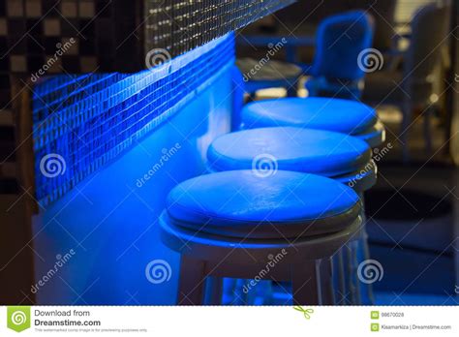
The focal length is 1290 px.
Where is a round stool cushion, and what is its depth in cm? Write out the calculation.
Location: (261, 205)
Edges: (167, 203), (360, 207)
Span in the image = √((360 − 167)² + (207 − 203)²) = 193 px
True span ≈ 35.7 cm
Depth = focal length × true span ÷ span in the image = 1290 × 35.7 ÷ 193 = 238.6 cm
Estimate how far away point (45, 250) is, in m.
2.350
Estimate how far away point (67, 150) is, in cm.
233.3
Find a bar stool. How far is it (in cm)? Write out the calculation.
Location: (259, 229)
Edges: (162, 234), (359, 225)
Span in the image = √((359 − 162)² + (234 − 225)²) = 197 px
True span ≈ 36.3 cm
Depth = focal length × true span ÷ span in the image = 1290 × 36.3 ÷ 197 = 237.7 cm
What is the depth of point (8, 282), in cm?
231.8
